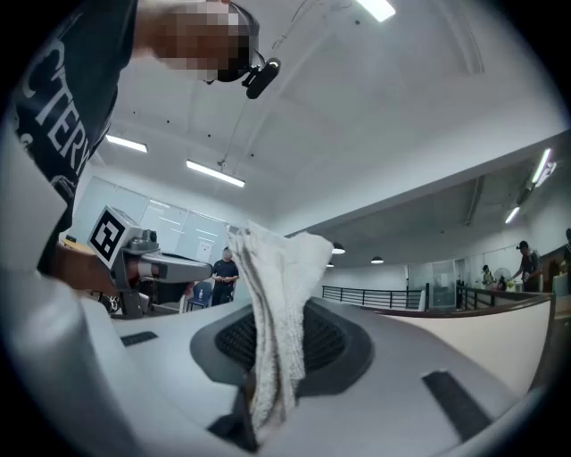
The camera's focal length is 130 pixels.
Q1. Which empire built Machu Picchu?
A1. The Inca Empire

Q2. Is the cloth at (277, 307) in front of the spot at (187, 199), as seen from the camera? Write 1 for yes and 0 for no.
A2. 1

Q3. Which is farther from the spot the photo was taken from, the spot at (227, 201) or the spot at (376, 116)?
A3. spot at (227, 201)

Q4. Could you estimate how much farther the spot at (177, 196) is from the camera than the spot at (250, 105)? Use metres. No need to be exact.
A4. 1.1

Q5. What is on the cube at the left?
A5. A black and white square marker

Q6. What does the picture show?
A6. A wrist or gripper camera's fisheye view of a white cloth held upright in a large indoor room, with a person leaning in at the left and other people in the background.

